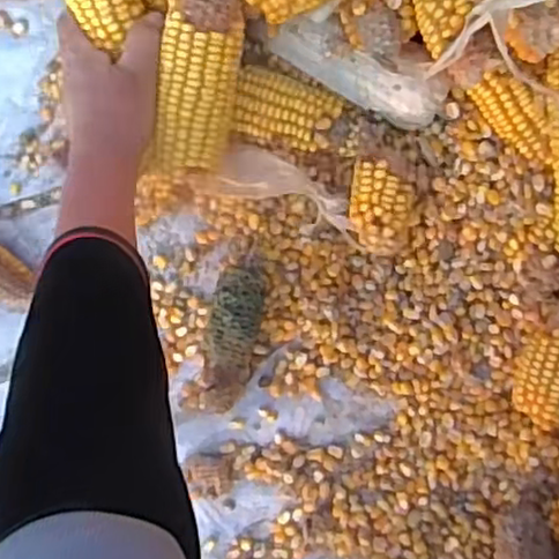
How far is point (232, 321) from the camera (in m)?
0.54
